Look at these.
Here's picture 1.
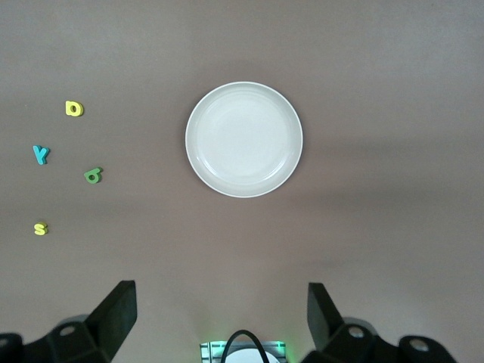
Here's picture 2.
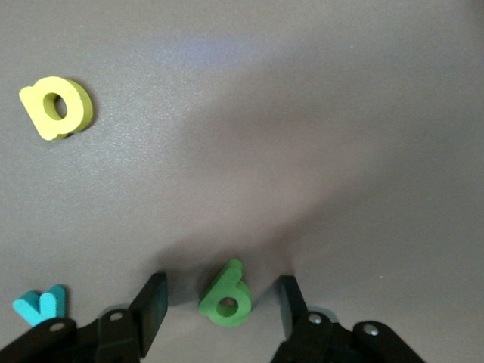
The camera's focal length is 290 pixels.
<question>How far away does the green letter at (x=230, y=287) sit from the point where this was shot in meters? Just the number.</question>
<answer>0.145</answer>
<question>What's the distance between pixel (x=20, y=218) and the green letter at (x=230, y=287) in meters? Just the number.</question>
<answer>0.112</answer>
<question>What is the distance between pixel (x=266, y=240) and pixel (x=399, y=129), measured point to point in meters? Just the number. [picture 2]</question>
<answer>0.081</answer>
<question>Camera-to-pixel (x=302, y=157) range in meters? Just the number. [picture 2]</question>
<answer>0.136</answer>
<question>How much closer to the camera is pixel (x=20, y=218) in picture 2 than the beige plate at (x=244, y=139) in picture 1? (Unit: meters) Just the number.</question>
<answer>0.366</answer>
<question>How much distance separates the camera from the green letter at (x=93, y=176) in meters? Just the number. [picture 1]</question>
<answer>0.542</answer>
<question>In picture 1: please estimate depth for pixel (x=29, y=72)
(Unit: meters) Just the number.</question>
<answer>0.482</answer>
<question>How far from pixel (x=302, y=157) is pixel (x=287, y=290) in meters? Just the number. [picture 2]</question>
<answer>0.062</answer>
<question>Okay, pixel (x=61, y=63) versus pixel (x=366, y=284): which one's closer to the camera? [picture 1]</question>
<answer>pixel (x=61, y=63)</answer>
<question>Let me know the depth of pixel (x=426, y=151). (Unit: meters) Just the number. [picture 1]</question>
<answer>0.522</answer>
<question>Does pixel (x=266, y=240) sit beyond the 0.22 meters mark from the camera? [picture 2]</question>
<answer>nope</answer>
